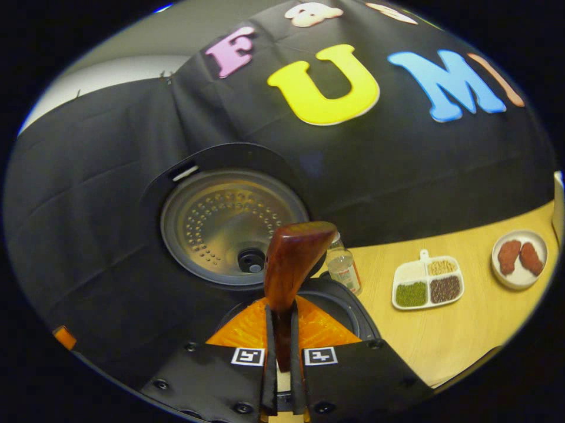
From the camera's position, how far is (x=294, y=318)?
94 millimetres

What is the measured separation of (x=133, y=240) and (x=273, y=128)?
0.715 metres

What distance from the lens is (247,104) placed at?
601mm

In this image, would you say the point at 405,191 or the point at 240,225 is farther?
the point at 405,191

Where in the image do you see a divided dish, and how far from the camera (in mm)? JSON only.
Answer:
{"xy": [426, 281], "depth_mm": 296}

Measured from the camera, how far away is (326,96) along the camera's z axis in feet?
1.534

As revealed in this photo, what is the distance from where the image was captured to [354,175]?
542mm

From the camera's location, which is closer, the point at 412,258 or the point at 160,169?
the point at 412,258

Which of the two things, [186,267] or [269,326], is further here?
[186,267]

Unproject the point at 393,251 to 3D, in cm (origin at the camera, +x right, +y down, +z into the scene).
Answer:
(34.0, 13.6, 49.0)

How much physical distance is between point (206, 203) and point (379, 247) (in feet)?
1.825

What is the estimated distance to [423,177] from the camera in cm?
43.8

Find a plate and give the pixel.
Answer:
[519, 258]

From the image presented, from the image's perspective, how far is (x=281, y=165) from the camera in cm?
17.6

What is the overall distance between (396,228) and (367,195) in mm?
165

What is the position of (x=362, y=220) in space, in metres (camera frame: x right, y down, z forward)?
(0.268, 0.034, 0.586)

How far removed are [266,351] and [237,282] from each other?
217 mm

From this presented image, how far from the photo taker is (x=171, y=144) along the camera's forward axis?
29.42 inches

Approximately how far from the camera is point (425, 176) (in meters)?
0.434
